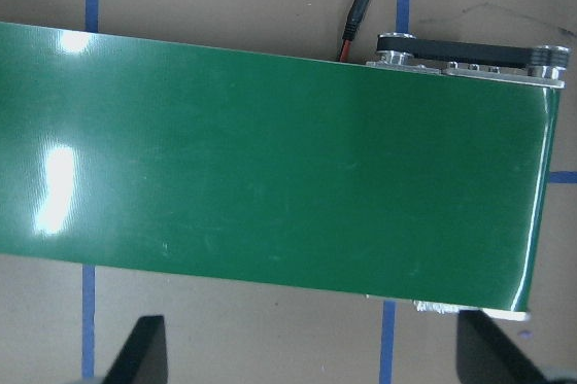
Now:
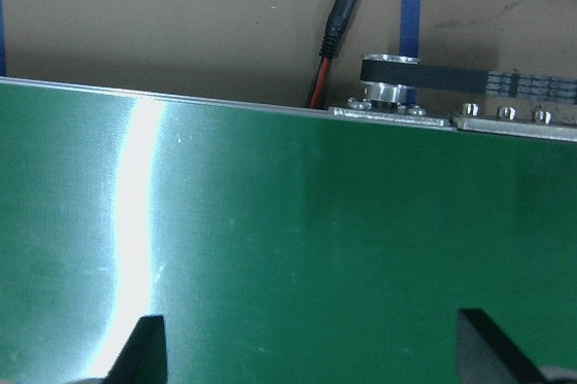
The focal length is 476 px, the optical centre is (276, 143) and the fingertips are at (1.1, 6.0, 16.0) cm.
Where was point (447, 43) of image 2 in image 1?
[426, 33]
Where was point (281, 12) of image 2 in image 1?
[315, 8]
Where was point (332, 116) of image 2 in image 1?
[366, 66]
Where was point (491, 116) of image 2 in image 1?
[466, 68]
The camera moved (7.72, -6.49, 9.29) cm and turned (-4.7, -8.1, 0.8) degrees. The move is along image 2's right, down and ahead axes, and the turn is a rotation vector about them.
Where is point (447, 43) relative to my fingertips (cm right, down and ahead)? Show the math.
Same point in image 1: (426, 33)
Lens distortion: small
Corrected for the turn = (426, 33) rotated by (4.7, 8.1, -0.8) degrees = (507, -20)
Disparity in y = -20 - 43 = -63 px
Pixels from centre = -20 - 143 = -163 px
Depth = (focal length × move down - pixels from centre × move ahead) / disparity = (476 × (-6.49) - (-163) × 9.29) / (-63) = (-3089.24 - (-1514.27)) / (-63) = -1574.97 / (-63) = 25.0 cm
Right of the camera = (x - centre x) × depth / focal length = (447 - 276) × 25.0 / 476 = 9.0 cm
Down from the camera = (y - centre y) × depth / focal length = (43 - 143) × 25.0 / 476 = -5.3 cm
Offset = (right, down, depth) - fingertips = (9.0, -5.3, 25.0) - (1.1, 6.0, 16.0) = (7.9, -11.3, 9.0) cm
Would the fingertips close on that exact spot? no
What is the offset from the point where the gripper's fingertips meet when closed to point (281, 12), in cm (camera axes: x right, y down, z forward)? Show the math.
Same point in image 1: (315, 8)
Lens distortion: small
Corrected for the turn = (315, 8) rotated by (4.7, 8.1, -0.8) degrees = (384, -40)
Disparity in x = 384 - 281 = 103 px
Pixels from centre = 384 - 276 = 108 px
Depth = (focal length × move right - pixels from centre × move ahead) / disparity = (476 × 7.72 - 108 × 9.29) / 103 = (3674.72 - 1003.32) / 103 = 2671.4 / 103 = 25.9 cm
Right of the camera = (x - centre x) × depth / focal length = (281 - 276) × 25.9 / 476 = 0.3 cm
Down from the camera = (y - centre y) × depth / focal length = (12 - 143) × 25.9 / 476 = -7.1 cm
Offset = (right, down, depth) - fingertips = (0.3, -7.1, 25.9) - (1.1, 6.0, 16.0) = (-0.8, -13.1, 9.9) cm
Would the fingertips close on that exact spot? no
